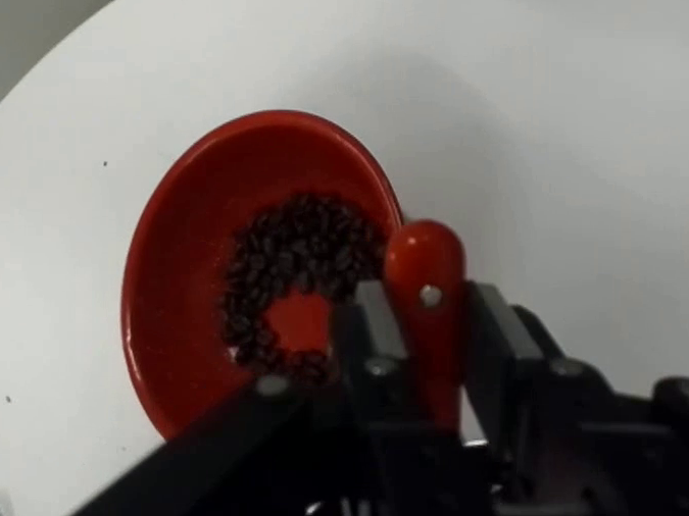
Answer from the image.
[request] Could you check if the red handle @ (426, 259) is closer to the camera than 0.3 meters?
(A) Yes
(B) No
[reply] (A)
[request] Could you check if the spot at pixel (81, 373) is closer to the camera than 1 meter?
(A) Yes
(B) No
[reply] (A)
[request] Could you check if the spot at pixel (503, 355) is closer to the camera than 0.3 meters?
(A) Yes
(B) No
[reply] (A)
